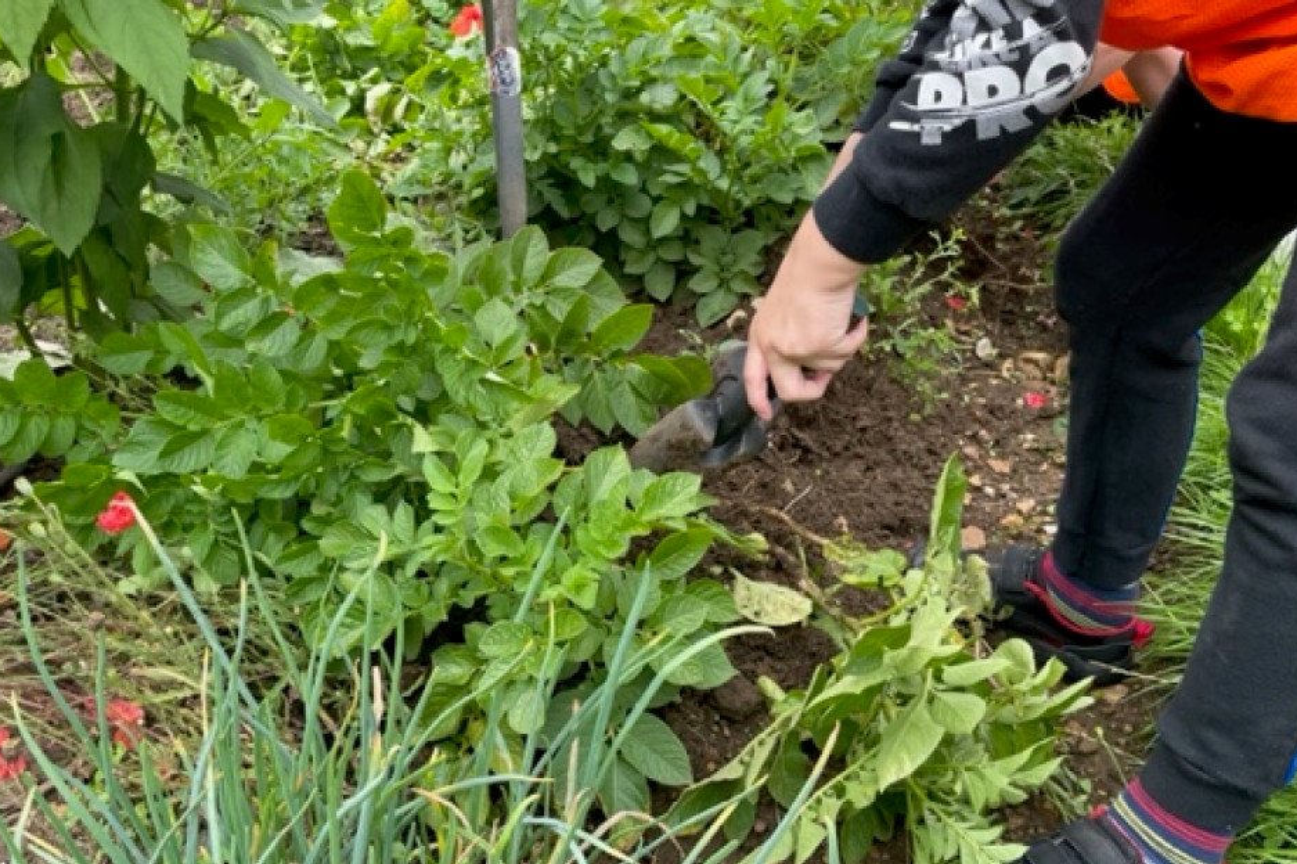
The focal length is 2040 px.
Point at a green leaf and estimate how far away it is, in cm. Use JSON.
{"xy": [33, 158], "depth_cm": 178.7}
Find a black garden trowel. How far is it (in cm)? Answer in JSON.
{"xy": [714, 420], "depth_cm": 182.8}
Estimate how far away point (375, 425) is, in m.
1.82
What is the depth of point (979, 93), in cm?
149.6
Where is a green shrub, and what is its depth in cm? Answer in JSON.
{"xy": [388, 454], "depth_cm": 184.8}
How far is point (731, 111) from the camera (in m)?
2.28
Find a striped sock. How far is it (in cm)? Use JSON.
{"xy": [1168, 849], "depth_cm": 175.1}
